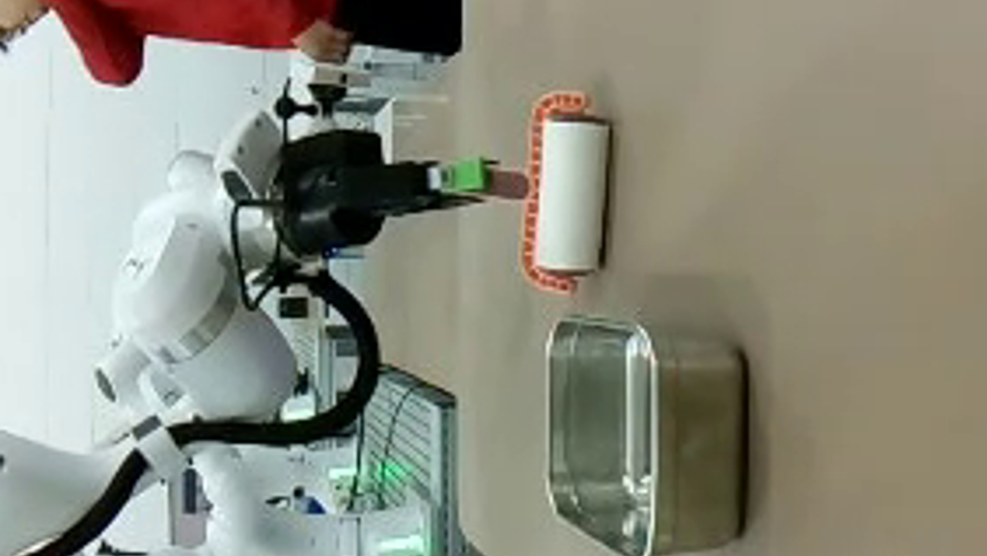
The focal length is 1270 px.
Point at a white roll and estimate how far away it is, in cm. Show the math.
Pixel: (575, 145)
Edge pixels: (566, 272), (578, 122)
Span in the image = √((578 − 566)² + (272 − 122)²) = 150 px
Real span ≈ 10.3 cm
Distance = focal length × real span / span in the image = 1270 × 10.3 / 150 = 87.2 cm
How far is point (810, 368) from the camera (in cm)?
58.4
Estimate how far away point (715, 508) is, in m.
0.632
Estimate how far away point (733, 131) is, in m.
0.669
